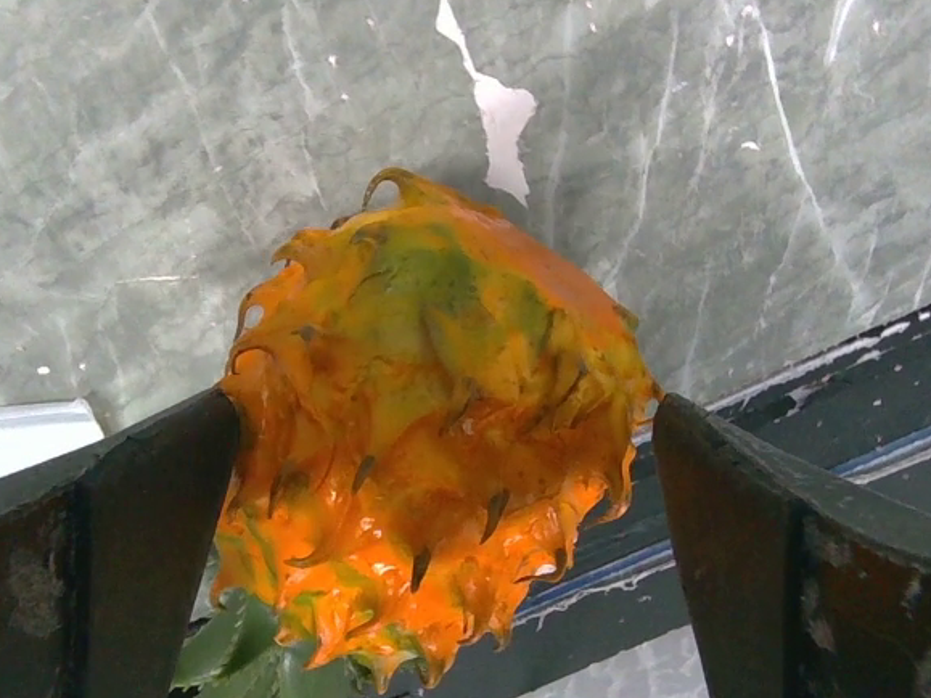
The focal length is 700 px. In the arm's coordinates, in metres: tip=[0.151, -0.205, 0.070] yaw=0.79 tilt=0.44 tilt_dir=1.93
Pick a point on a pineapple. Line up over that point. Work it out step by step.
Pineapple: pixel (439, 386)
Going straight down, the gripper lands at: (441, 399)
Error right in the image ≈ -0.003 m
Error up in the image ≈ 0.014 m
Image right, in the arm's axes = (cos(yaw), sin(yaw)) = (cos(0.79), sin(0.79)) = (0.704, 0.710)
Image up, in the arm's axes = (-sin(yaw), cos(yaw)) = (-0.710, 0.704)
Move = error right · image right + error up · image up = -0.003 · (0.704, 0.710) + 0.014 · (-0.710, 0.704) = (-0.012, 0.008) m
New position = tip + move = (0.151, -0.205) + (-0.012, 0.008) = (0.139, -0.197) m
Length of the move = √((-0.012)² + 0.008²) = 0.014 m
Lined up already (within 0.02 m)? 0.014 < 0.02, so yes
